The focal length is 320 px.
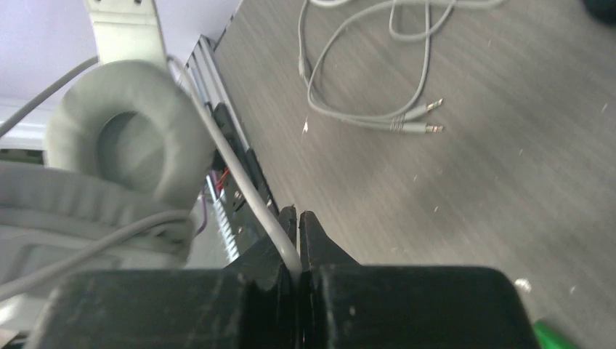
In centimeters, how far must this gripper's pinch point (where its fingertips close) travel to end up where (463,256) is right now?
17.7

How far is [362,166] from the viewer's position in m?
0.337

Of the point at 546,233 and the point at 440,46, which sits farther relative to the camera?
the point at 440,46

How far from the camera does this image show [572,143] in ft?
0.704

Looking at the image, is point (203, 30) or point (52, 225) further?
point (203, 30)

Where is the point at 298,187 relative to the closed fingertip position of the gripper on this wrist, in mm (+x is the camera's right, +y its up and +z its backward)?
(-4, 7, -256)

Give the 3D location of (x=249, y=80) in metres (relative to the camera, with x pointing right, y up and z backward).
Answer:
(-0.090, 0.162, -0.518)

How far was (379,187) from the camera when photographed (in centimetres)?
32.0

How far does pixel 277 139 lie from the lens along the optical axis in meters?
0.447

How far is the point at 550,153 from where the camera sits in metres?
0.223

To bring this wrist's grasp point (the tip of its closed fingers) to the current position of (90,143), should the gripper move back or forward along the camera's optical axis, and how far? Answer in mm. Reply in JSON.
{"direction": "forward", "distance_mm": 41}

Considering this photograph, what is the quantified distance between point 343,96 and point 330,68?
0.047 metres

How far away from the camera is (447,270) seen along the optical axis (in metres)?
0.035

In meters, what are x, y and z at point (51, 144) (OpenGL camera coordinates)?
(-0.152, 0.020, -0.187)

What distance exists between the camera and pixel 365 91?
34.6 cm

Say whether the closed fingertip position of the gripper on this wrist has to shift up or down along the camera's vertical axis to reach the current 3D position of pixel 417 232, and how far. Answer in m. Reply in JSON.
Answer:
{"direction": "down", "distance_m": 0.031}

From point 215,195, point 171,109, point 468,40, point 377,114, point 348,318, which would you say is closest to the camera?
point 348,318

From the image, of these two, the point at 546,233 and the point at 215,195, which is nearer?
the point at 546,233

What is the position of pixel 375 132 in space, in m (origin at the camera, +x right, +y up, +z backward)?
(0.075, 0.048, -0.331)

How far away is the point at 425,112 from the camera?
292mm

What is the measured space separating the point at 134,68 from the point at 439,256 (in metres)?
0.270

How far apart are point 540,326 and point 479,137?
14.4 cm

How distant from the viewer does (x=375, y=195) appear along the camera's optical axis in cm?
32.3

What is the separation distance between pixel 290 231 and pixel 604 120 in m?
0.230

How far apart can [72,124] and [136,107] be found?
38 mm

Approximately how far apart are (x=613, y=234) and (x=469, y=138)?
0.364 feet

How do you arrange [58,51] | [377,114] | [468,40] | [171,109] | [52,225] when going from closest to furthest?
1. [52,225]
2. [171,109]
3. [468,40]
4. [377,114]
5. [58,51]
